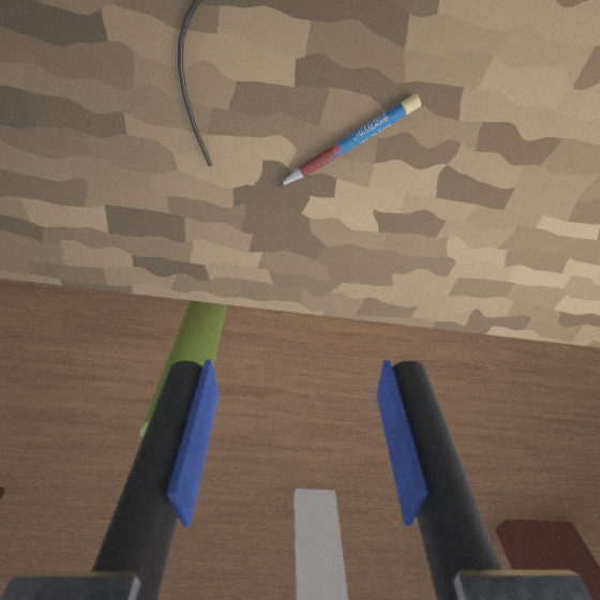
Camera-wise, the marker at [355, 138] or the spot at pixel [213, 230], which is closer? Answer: marker at [355, 138]
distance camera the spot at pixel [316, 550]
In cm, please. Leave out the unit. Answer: 171.3
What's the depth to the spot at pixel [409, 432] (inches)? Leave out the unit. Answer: 3.3
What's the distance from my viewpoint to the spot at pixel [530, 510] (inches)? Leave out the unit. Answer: 87.7
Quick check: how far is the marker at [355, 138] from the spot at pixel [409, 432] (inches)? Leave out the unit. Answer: 11.8
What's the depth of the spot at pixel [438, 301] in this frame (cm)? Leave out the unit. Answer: 45.0
